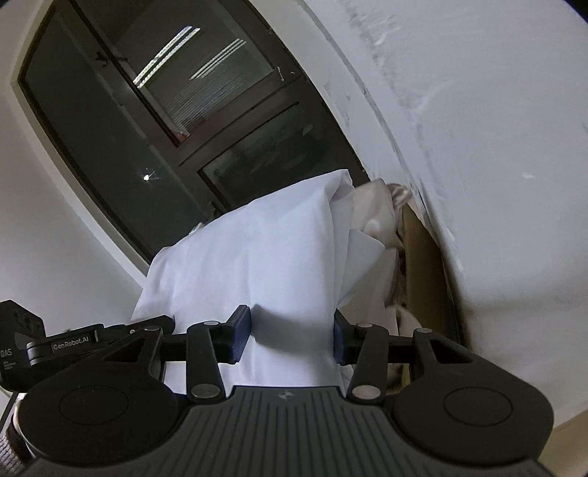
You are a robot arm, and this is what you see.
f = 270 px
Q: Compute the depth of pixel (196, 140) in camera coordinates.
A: 104.5 cm from the camera.
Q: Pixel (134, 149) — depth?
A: Maybe 113.5 cm.
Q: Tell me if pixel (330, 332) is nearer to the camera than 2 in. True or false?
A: False
